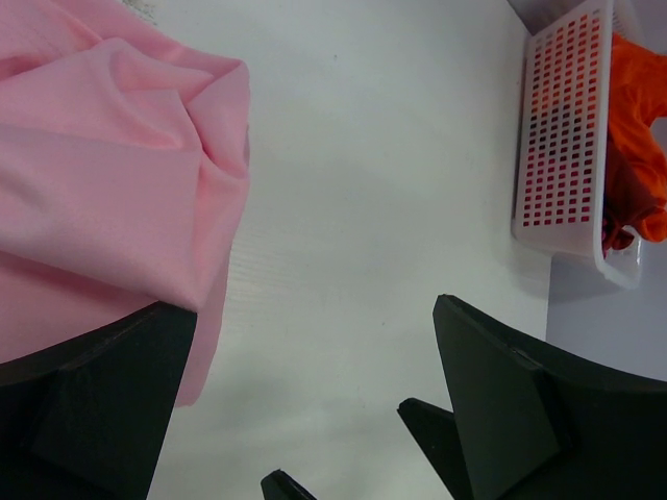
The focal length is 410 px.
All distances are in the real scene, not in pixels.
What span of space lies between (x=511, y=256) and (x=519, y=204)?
0.215ft

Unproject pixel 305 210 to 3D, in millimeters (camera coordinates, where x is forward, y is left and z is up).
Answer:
(283, 16, 32)

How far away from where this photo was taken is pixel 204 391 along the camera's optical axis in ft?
0.764

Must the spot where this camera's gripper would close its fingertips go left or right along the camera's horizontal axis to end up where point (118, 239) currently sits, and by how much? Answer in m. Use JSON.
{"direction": "left", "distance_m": 0.052}

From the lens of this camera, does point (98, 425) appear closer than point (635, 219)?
Yes

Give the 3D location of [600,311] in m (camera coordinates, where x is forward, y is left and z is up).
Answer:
(0.606, -0.408, -0.084)

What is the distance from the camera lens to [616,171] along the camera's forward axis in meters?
0.428

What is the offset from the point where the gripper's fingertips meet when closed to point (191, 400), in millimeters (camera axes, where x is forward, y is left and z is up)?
(32, 57, -48)

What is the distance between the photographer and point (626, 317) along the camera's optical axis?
582mm

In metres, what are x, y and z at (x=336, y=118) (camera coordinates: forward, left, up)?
(0.301, -0.005, 0.102)

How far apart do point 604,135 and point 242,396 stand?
0.433 metres

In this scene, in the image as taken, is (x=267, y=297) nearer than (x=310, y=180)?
Yes

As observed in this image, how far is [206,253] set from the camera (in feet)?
0.420

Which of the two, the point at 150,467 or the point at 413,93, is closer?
the point at 150,467

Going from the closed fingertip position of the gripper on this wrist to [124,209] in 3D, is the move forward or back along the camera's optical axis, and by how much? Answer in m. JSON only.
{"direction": "back", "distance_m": 0.034}

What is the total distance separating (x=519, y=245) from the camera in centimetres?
52.9

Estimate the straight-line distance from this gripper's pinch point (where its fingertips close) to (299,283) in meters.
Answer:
0.132

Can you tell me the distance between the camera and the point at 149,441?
114 millimetres

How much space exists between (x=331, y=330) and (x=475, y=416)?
197 mm

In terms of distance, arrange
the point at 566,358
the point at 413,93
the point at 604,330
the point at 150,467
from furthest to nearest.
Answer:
the point at 604,330 → the point at 413,93 → the point at 150,467 → the point at 566,358

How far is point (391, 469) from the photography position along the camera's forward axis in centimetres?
35.2

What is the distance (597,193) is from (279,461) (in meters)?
0.394

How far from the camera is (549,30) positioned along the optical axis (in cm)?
50.3

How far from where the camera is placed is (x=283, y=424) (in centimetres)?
27.2

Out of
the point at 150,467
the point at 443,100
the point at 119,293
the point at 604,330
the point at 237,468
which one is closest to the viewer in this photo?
the point at 150,467

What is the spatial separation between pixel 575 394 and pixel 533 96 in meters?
0.541

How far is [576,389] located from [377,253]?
10.74 inches
